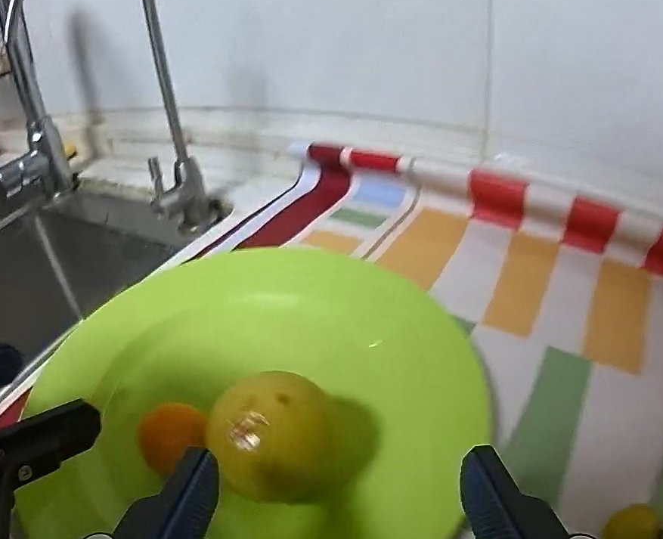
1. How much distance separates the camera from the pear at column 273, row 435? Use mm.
About 145 millimeters from the camera.
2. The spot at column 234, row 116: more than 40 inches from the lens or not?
No.
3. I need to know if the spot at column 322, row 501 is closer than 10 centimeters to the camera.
No.
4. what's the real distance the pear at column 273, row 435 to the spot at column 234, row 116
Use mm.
My estimate is 366 millimeters.
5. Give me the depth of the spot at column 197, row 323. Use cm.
25.3 centimeters or so.
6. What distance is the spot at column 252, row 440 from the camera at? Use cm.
About 14.4 centimeters.
